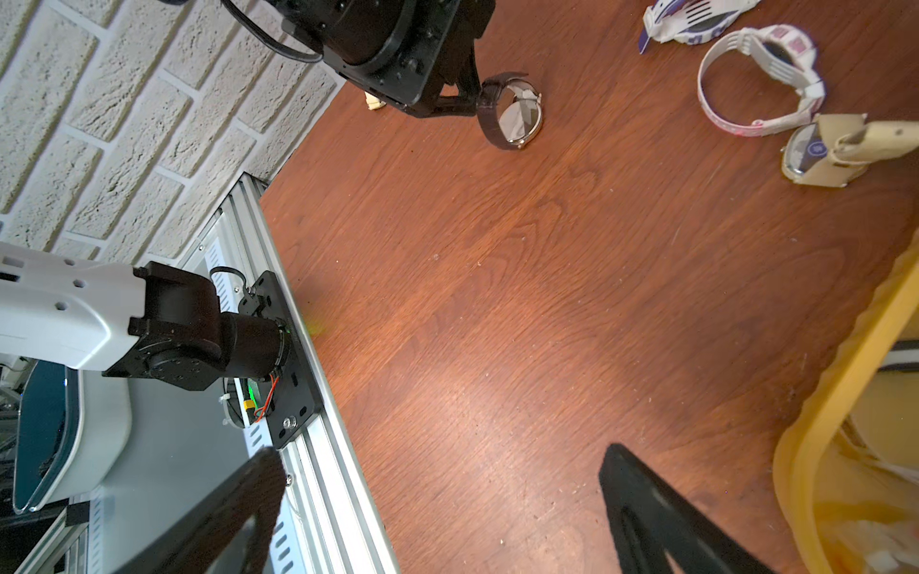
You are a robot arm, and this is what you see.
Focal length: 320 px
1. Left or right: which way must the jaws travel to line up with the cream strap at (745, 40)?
right
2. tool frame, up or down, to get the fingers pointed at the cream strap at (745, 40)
up
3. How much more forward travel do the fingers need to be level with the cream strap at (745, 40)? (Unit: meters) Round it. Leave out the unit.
0.19
